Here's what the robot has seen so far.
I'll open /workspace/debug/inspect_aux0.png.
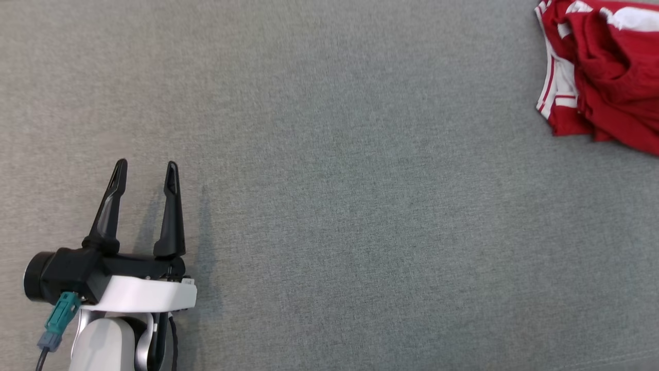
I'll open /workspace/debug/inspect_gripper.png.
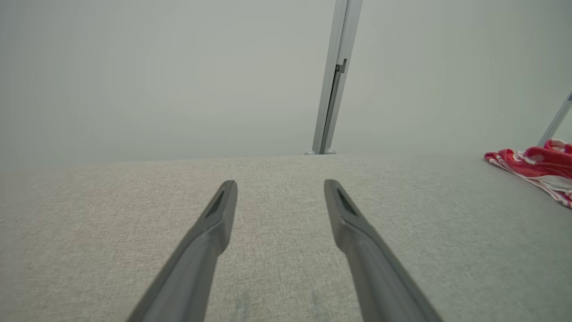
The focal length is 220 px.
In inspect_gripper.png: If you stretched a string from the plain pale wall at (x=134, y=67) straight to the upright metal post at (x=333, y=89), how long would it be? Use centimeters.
Approximately 49.0cm.
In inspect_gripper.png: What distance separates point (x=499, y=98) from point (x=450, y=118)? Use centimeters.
Approximately 22.3cm.
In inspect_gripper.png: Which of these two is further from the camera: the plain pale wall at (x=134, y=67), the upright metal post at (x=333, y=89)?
The upright metal post.
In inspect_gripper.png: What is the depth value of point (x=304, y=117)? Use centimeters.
Approximately 62.4cm.
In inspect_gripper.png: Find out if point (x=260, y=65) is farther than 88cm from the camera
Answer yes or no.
No.
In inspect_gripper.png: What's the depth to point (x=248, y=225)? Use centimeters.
Approximately 20.0cm.
